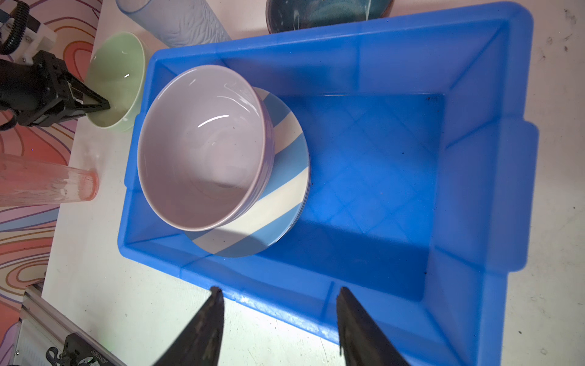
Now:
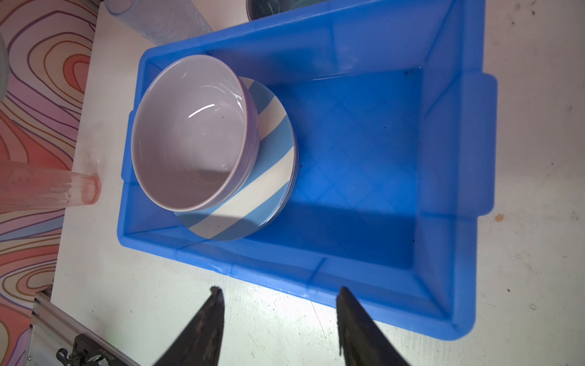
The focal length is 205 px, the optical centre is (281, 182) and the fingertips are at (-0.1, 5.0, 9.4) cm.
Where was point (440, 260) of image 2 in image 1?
[460, 306]
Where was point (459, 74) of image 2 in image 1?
[497, 118]
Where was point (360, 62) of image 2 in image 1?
[381, 84]
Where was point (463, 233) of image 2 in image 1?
[492, 288]
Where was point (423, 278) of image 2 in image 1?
[437, 317]
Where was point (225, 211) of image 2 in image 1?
[232, 227]
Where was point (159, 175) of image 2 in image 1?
[165, 186]
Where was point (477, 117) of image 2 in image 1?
[515, 166]
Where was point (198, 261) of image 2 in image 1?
[203, 282]
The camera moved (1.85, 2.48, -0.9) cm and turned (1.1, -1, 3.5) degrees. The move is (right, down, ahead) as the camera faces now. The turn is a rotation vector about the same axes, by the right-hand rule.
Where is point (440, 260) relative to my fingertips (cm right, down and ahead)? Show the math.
Same point in image 1: (460, 306)
Lens distortion: small
Corrected for the turn = (460, 306) rotated by (-1.1, 1, -3.5) degrees = (476, 302)
Parallax in y = 302 − 260 = 42 px
Pixels from centre = 302 − 182 = 120 px
Depth = (focal length × move down − pixels from centre × move ahead) ÷ parallax = (205 × 2.48 − 120 × (-0.9)) ÷ 42 = (508.4 − (-108)) ÷ 42 = 616.4 ÷ 42 = 14.7 cm
Right of the camera ≈ 11.5 cm
Down from the camera ≈ 5.2 cm
Offset = (right, down, depth) − fingertips = (11.5, 5.2, 14.7) − (-0.1, 5.0, 9.4) = (11.6, 0.2, 5.3) cm
Between the fingers? no
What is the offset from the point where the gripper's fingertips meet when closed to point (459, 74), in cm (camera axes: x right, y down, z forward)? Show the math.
Same point in image 1: (497, 118)
Lens distortion: small
Corrected for the turn = (497, 118) rotated by (-1.1, 1, -3.5) degrees = (499, 108)
Parallax in x = 499 − 459 = 40 px
Pixels from centre = 499 − 281 = 218 px
Depth = (focal length × move right − pixels from centre × move ahead) ÷ parallax = (205 × 1.85 − 218 × (-0.9)) ÷ 40 = (379.25 − (-196.2)) ÷ 40 = 575.45 ÷ 40 = 14.4 cm
Right of the camera ≈ 12.6 cm
Down from the camera ≈ -7.1 cm
Offset = (right, down, depth) − fingertips = (12.6, -7.1, 14.4) − (-0.1, 5.0, 9.4) = (12.7, -12.1, 5.0) cm
Between the fingers? no
